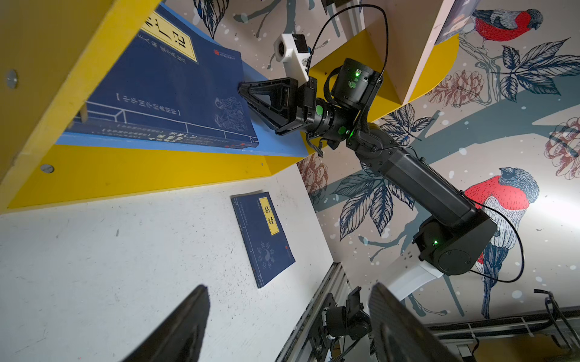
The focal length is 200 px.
The horizontal direction the yellow label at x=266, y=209 must move in the image to reach the top navy book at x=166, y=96 is left.
Sliding the yellow label over to the top navy book would move it in the image in this vertical direction: up.
Relative to the yellow label, the top navy book in camera depth is closer.
